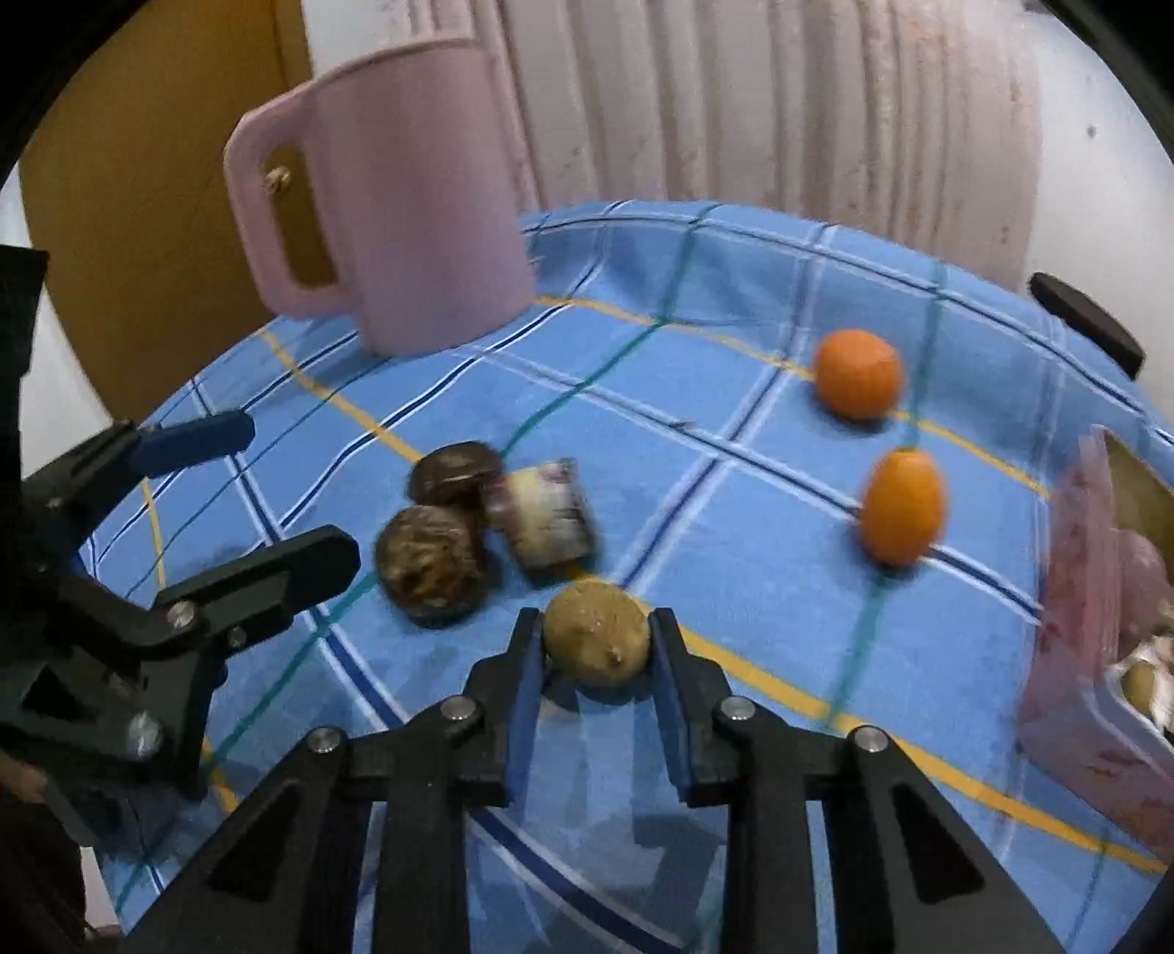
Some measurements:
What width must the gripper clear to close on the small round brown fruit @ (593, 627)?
approximately 2.6 cm
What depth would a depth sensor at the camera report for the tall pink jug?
approximately 22.0 cm
